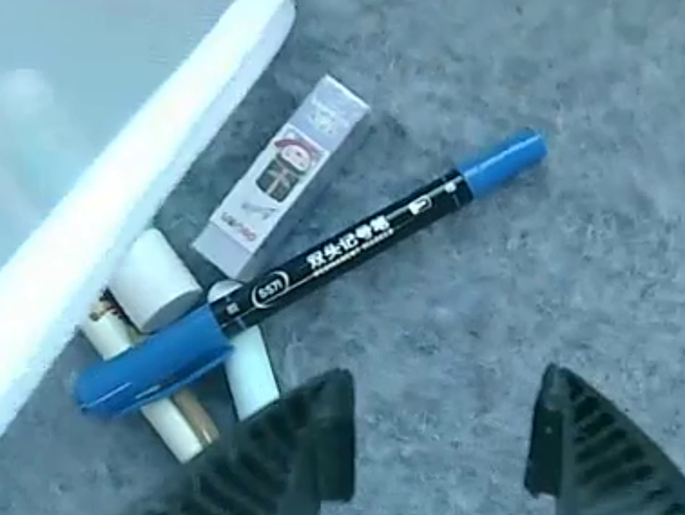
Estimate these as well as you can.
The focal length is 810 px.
The distance from the small white tube @ (287,174) to the spot at pixel (24,223) is 7.9 cm.
In terms of distance to the camera, between the spot at pixel (24,223) and the spot at pixel (289,450) the larger belongs to the spot at pixel (24,223).
The distance between the lens and the small white tube @ (287,174) is 22.6 cm.
